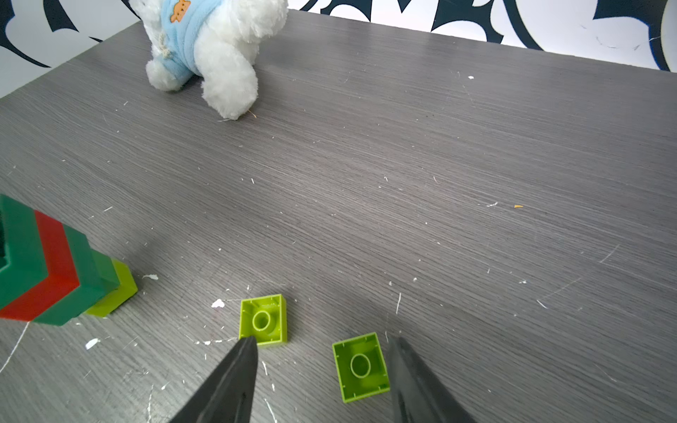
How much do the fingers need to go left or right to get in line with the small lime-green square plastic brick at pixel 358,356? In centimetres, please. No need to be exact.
right by 2 cm
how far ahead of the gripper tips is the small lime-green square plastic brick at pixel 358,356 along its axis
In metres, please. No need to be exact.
~0.04 m
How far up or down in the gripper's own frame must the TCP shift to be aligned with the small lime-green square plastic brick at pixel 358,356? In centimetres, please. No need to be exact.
down by 6 cm
